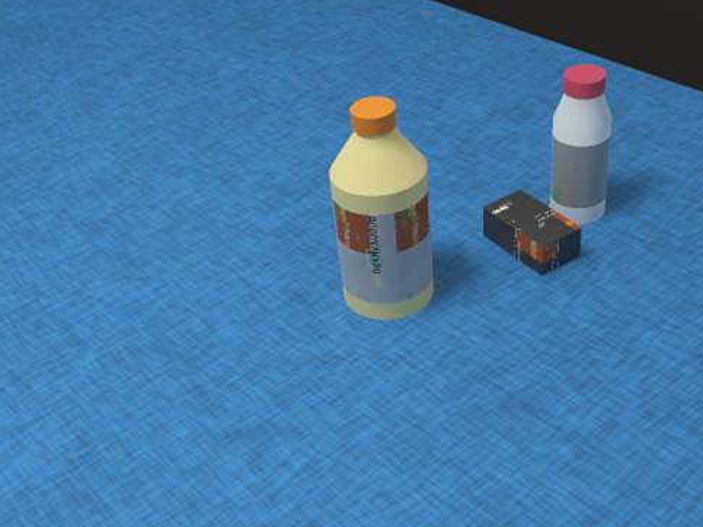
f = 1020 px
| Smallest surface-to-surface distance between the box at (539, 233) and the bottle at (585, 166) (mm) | 21 |
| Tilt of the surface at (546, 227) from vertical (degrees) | 90 |
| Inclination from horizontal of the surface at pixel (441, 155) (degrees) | 0 |
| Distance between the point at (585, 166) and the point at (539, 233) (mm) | 68 |
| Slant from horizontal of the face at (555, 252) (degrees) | 90 |
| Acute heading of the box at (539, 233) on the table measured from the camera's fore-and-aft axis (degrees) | 29 |
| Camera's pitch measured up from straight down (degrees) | 54 |
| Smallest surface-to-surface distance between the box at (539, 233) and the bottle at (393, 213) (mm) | 64 |
